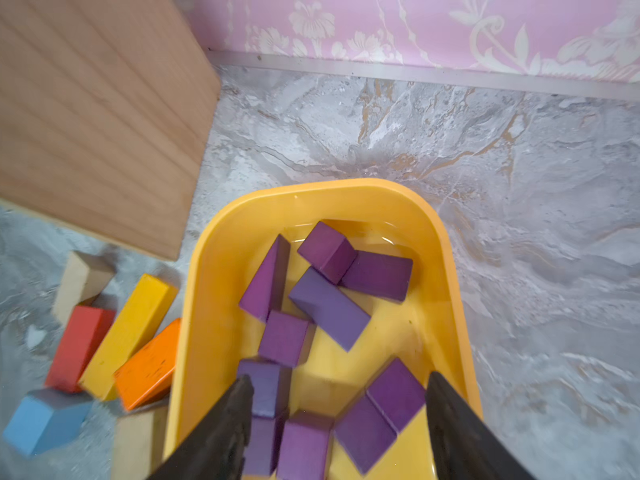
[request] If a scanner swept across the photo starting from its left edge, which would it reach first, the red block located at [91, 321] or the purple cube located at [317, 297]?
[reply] the red block
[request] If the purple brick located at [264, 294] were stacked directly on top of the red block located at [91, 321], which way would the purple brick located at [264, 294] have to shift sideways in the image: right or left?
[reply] left
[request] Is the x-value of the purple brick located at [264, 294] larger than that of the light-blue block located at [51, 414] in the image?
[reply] yes
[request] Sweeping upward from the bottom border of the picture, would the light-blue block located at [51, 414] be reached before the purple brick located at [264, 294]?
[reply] yes
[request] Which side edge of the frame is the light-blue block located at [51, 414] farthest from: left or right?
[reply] right
